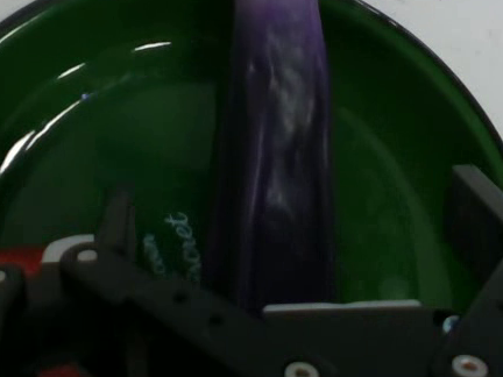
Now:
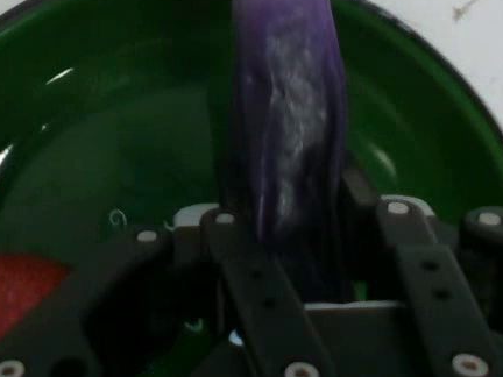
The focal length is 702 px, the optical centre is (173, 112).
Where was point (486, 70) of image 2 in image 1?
[469, 43]
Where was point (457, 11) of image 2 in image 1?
out of view
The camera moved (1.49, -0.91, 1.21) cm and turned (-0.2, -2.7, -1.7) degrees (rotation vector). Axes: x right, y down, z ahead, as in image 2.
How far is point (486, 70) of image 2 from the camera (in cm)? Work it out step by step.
In image 1: (469, 43)
Lens distortion: small
With the camera's turn undone = (469, 43) rotated by (0.2, 2.7, 1.7) degrees = (511, 49)
Shift in x = 511 - 486 = 25 px
Pixels from centre = 511 - 173 = 338 px
Depth = (focal length * move right - pixels from centre * move ahead) / shift = (702 * 1.49 - 338 * 1.21) / 25 = (1045.98 - 408.98) / 25 = 637 / 25 = 25.5 cm
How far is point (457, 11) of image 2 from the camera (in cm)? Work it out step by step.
In image 1: out of view, so can't triangulate
Estimated depth ~ 26.5 cm
